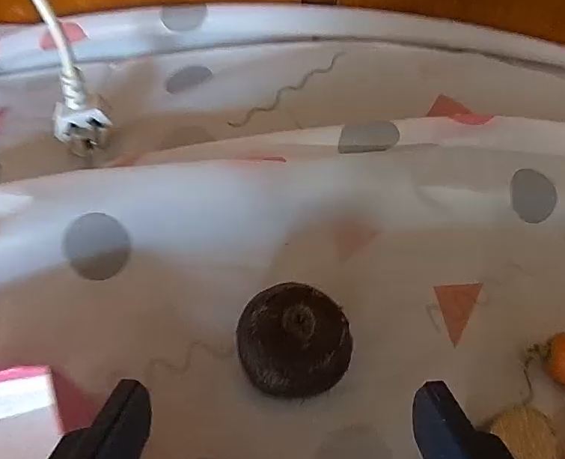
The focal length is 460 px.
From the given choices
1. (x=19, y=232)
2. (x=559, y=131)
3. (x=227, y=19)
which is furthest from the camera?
(x=227, y=19)

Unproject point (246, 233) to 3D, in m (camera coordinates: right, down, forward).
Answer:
(-0.016, 0.002, 0.204)

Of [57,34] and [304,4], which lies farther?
[304,4]

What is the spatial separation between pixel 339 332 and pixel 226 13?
22.6cm

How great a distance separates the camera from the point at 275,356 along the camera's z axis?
0.515 ft

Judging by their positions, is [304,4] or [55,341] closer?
[55,341]

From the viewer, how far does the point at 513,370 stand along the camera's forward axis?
17.7 cm

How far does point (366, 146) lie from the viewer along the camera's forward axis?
0.215 meters

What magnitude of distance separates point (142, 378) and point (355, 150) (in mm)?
138

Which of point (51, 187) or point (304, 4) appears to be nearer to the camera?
point (51, 187)

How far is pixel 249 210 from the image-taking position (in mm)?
203

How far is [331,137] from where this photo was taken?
0.703ft

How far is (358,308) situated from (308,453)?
0.065 meters

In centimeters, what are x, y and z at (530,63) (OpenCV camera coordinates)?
(18.5, -12.8, 29.4)

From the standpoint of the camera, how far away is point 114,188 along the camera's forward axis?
0.190 metres

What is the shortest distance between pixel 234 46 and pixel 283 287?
0.190 m

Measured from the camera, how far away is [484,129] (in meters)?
0.218

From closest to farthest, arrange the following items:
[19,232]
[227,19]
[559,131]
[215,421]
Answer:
[215,421]
[19,232]
[559,131]
[227,19]

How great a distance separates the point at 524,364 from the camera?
0.586ft

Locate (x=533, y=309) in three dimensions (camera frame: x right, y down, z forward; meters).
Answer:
(0.121, 0.037, 0.195)

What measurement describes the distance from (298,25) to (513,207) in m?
0.178

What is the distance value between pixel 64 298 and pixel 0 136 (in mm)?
145

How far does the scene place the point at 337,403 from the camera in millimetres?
167
